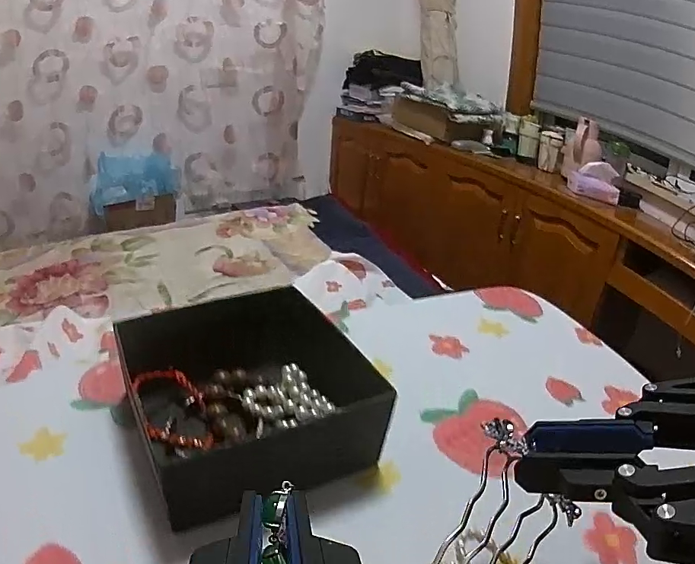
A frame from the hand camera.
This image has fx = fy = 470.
Find the depth of point column 329, row 135. Roughly is fine. Reply in plain English.
The camera's distance to point column 329, row 135 comes out to 234 cm.

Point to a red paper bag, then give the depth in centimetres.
There isn't a red paper bag in this view.

I'd like to know the distance between point column 592, row 377 and point column 45, row 278. Roughly is fine. Reply in plain English.
Point column 592, row 377 and point column 45, row 278 sit about 117 cm from each other.

How far off is the wooden cabinet @ column 497, row 228 from whoever took this picture? Roughly is fine. Reply in plain English.
In camera coordinates, the wooden cabinet @ column 497, row 228 has a depth of 158 cm.

Looking at this photo, what's the depth of the floral cover @ column 62, row 275? Roughly is fine. Reply in plain English.
In this image, the depth of the floral cover @ column 62, row 275 is roughly 103 cm.

